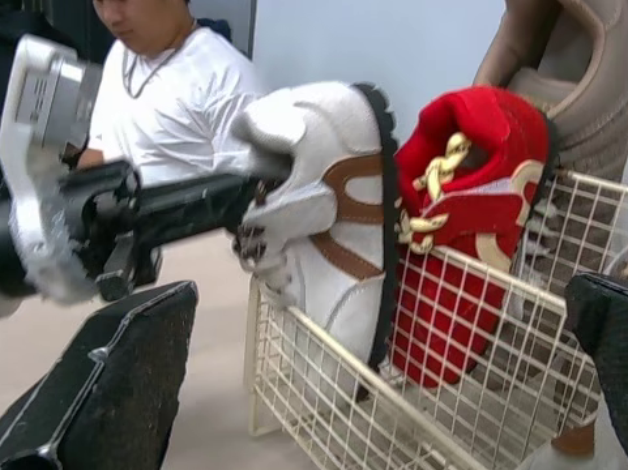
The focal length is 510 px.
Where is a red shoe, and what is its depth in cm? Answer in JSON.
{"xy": [470, 210], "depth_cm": 23.2}
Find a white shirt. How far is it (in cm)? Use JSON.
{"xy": [169, 132], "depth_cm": 101.0}
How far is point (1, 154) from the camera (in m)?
0.21
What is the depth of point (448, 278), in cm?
24.9
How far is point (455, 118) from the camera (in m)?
0.24
